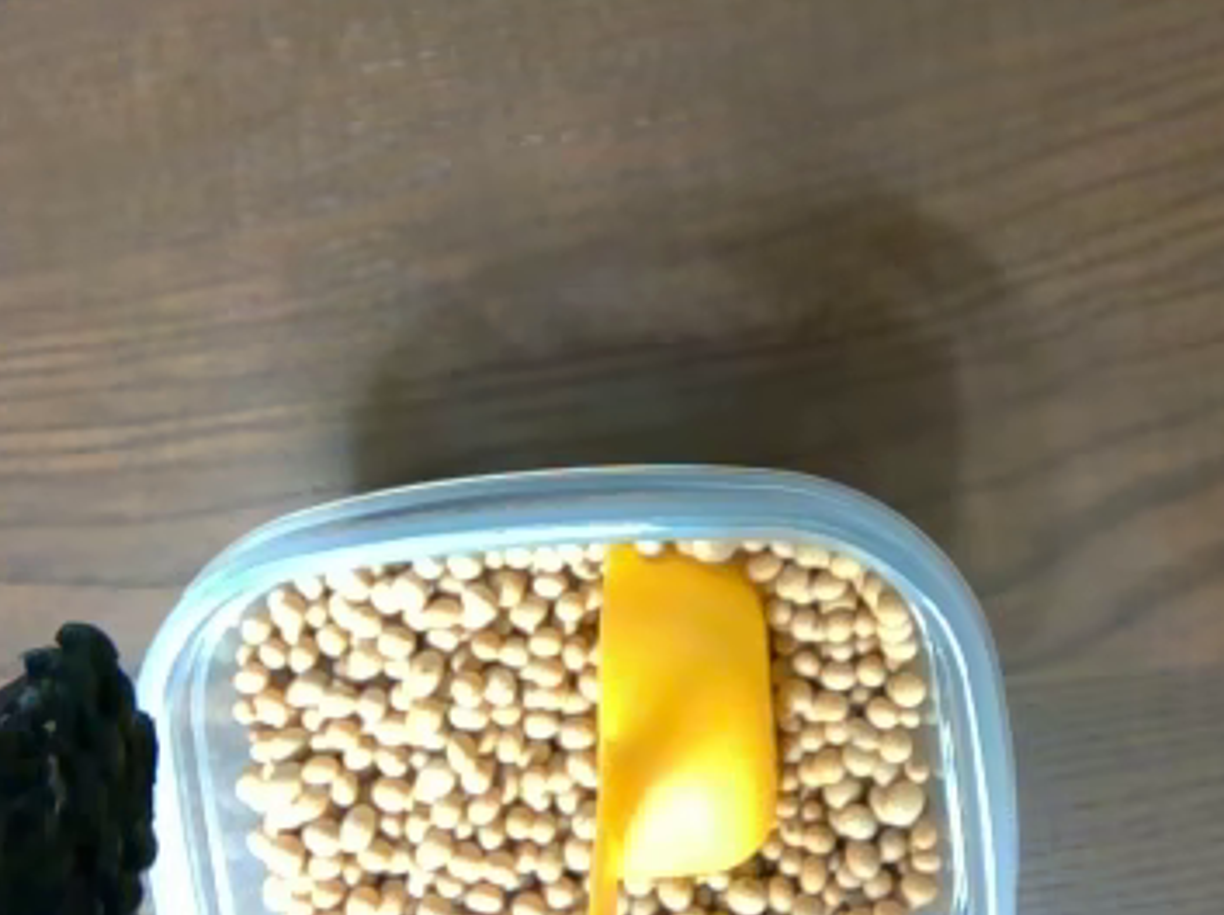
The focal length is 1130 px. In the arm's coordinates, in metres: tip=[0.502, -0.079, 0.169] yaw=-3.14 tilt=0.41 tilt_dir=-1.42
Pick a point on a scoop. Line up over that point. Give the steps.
Scoop: at (684, 712)
Where the gripper would land: (706, 471)
Offset right in the image ≈ -0.003 m
Offset up in the image ≈ -0.044 m
Image right, in the arm's axes = (cos(yaw), sin(yaw)) = (cos(-3.14), sin(-3.14)) = (-1.000, -0.002)
Image up, in the arm's axes = (-sin(yaw), cos(yaw)) = (0.002, -1.000)
Move = offset right × image right + offset up × image up = -0.003 × (-1.000, -0.002) + (-0.044) × (0.002, -1.000) = (0.003, 0.044) m
New position = tip + move = (0.502, -0.079) + (0.003, 0.044) = (0.505, -0.035) m
Length of the move = √(0.003² + 0.044²) = 0.044 m
Lined up before moving (within 0.02 m)? 0.044 ≥ 0.02, so no
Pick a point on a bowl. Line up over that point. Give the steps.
Bowl: at (629, 504)
Where the gripper would land: (706, 471)
Offset right in the image ≈ -0.014 m
Offset up in the image ≈ -0.006 m
Image right, in the arm's axes = (cos(yaw), sin(yaw)) = (cos(-3.14), sin(-3.14)) = (-1.000, -0.002)
Image up, in the arm's axes = (-sin(yaw), cos(yaw)) = (0.002, -1.000)
Move = offset right × image right + offset up × image up = -0.014 × (-1.000, -0.002) + (-0.006) × (0.002, -1.000) = (0.014, 0.006) m
New position = tip + move = (0.502, -0.079) + (0.014, 0.006) = (0.516, -0.073) m
Length of the move = √(0.014² + 0.006²) = 0.015 m
Lined up before moving (within 0.02 m)? 0.015 < 0.02, so yes
